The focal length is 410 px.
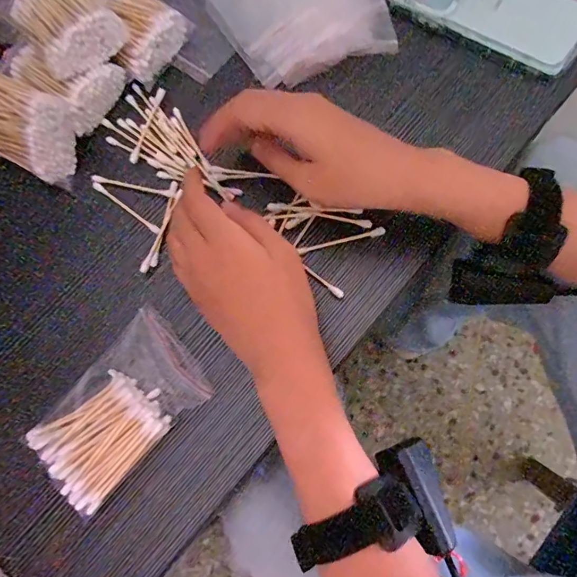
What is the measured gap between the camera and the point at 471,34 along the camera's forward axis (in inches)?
13.29

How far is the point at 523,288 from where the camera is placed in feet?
0.92

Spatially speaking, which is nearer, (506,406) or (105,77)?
(105,77)

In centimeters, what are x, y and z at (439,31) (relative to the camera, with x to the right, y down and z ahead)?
(12.6, -21.0, 34.4)

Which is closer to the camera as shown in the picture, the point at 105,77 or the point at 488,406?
the point at 105,77

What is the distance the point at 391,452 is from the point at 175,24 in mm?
361

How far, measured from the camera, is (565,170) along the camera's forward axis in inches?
12.50

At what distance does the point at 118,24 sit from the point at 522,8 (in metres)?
0.32

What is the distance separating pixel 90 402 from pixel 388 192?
0.24m

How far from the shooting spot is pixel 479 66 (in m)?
0.34

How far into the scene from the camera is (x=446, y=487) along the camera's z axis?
669 millimetres

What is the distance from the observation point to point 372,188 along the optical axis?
10.05 inches

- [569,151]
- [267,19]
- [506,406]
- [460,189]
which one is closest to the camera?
[460,189]

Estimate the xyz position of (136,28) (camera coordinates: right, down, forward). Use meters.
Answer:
(-0.116, -0.201, 0.352)

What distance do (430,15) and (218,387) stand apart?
13.37 inches

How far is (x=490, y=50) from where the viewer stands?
0.33 metres

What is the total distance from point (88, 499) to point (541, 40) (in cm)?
46.4

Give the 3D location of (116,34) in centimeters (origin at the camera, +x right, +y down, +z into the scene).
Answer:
(-12.5, -18.6, 33.4)

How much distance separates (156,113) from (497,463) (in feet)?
2.36

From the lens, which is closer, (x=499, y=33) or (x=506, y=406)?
(x=499, y=33)

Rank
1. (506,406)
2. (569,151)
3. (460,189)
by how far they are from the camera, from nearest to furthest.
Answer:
(460,189) < (569,151) < (506,406)

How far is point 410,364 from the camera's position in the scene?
0.74 m

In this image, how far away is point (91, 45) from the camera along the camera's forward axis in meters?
0.33
